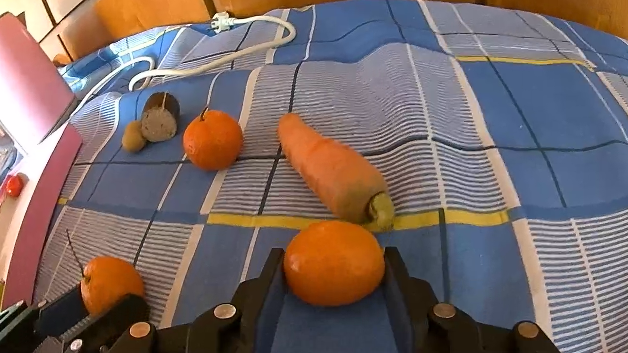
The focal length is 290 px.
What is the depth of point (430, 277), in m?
0.112
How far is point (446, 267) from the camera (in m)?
0.113
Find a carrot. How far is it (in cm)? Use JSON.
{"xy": [348, 184], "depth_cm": 12.5}
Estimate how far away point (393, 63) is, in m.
0.203
